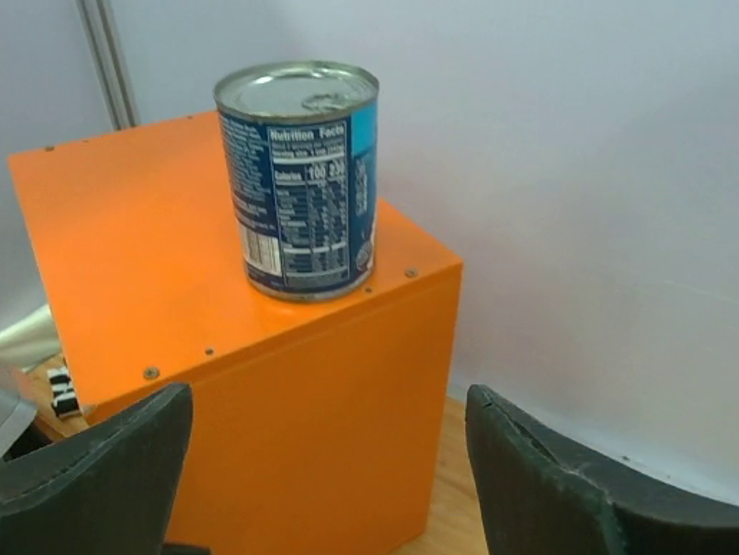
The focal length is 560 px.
estimated depth of the small can seen at <300, 121> - 258 mm
the small can seen at <300, 121> real width - 77 mm
longest extent of the small can seen at <300, 121> - 133 mm
